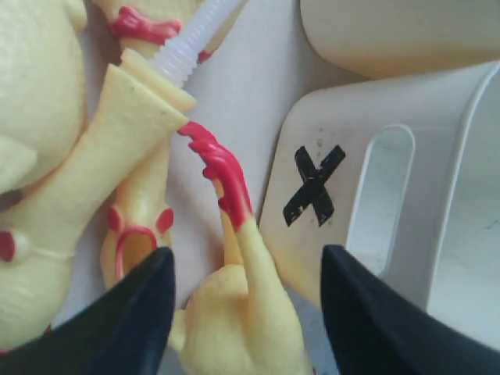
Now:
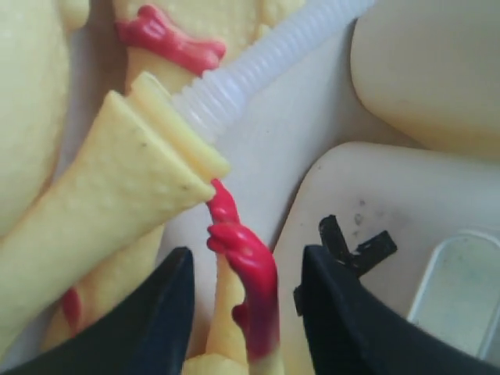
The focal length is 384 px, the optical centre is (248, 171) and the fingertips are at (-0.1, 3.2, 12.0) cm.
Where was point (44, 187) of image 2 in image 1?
[82, 129]
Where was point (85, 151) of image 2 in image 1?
[101, 101]
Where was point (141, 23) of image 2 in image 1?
[121, 18]
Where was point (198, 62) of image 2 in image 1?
[162, 37]
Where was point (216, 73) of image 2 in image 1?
[172, 40]
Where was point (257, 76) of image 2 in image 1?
[198, 36]
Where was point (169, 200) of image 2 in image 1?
[156, 122]
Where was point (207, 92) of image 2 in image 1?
[170, 53]
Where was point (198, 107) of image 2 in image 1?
[166, 65]
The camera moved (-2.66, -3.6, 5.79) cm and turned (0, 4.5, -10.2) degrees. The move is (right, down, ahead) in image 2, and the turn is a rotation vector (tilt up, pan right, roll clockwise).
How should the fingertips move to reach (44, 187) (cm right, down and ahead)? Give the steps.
Match in image 1: (82, 129)
Lens distortion: small
With the camera's turn undone = (82, 129) rotated by (0, -4.5, 10.2) degrees = (56, 95)
Disparity in y = 95 - 187 = -92 px
Pixels from centre = 95 - 171 = -76 px
Depth = (focal length * move down - pixels from centre * move ahead) / disparity = (384 * (-3.6) - (-76) * 5.79) / (-92) = (-1382.4 - (-440.04)) / (-92) = -942.36 / (-92) = 10.2 cm
Right of the camera = (x - centre x) * depth / focal length = (44 - 248) * 10.2 / 384 = -5.4 cm
Down from the camera = (y - centre y) * depth / focal length = (187 - 171) * 10.2 / 384 = 0.4 cm
From the fingertips = (right, down, depth) - fingertips = (-5.4, 0.4, 10.2) - (-0.1, 3.2, 12.0) = (-5.3, -2.8, -1.8) cm
If I closed now, would that point be between the fingertips? no
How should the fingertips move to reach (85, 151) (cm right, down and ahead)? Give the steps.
Match in image 1: (101, 101)
Lens distortion: small
With the camera's turn undone = (101, 101) rotated by (0, -4.5, 10.2) degrees = (81, 70)
Disparity in y = 70 - 151 = -81 px
Pixels from centre = 70 - 171 = -101 px
Depth = (focal length * move down - pixels from centre * move ahead) / disparity = (384 * (-3.6) - (-101) * 5.79) / (-81) = (-1382.4 - (-584.79)) / (-81) = -797.61 / (-81) = 9.8 cm
Right of the camera = (x - centre x) * depth / focal length = (85 - 248) * 9.8 / 384 = -4.2 cm
Down from the camera = (y - centre y) * depth / focal length = (151 - 171) * 9.8 / 384 = -0.5 cm
From the fingertips = (right, down, depth) - fingertips = (-4.2, -0.5, 9.8) - (-0.1, 3.2, 12.0) = (-4.1, -3.7, -2.2) cm
If I closed now, would that point be between the fingertips? no
